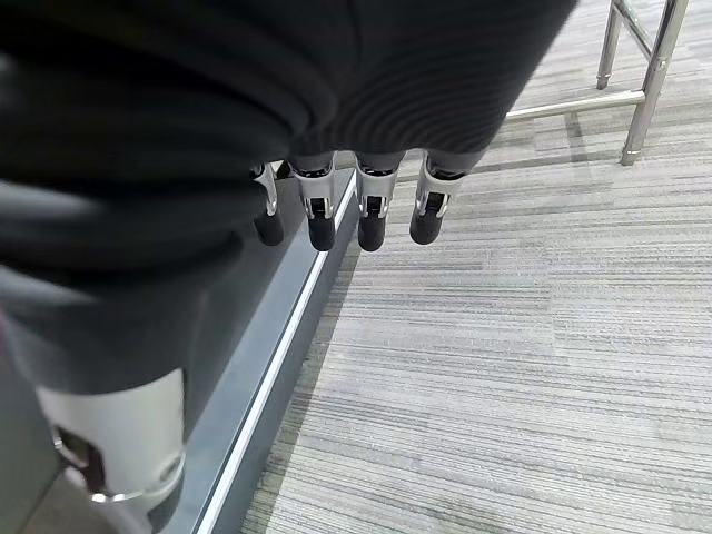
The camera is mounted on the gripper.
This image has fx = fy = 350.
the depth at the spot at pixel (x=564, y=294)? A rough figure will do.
62 centimetres
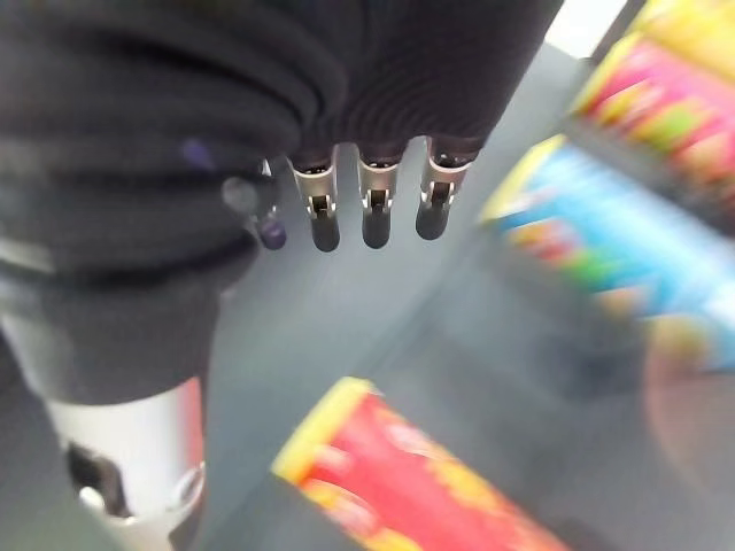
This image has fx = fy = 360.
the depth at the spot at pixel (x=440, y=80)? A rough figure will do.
6 centimetres
